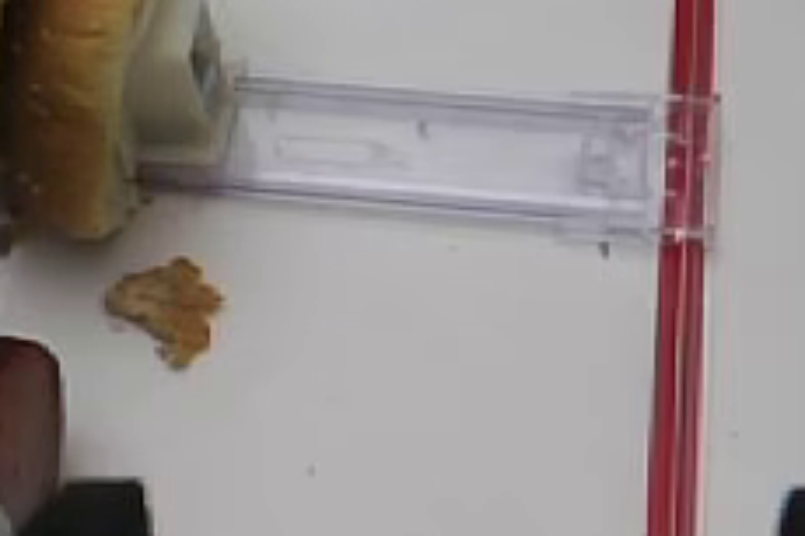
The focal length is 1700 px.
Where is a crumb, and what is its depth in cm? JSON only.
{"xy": [173, 303], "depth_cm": 38.0}
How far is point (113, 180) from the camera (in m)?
0.357
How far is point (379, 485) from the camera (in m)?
0.355
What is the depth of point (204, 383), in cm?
36.9
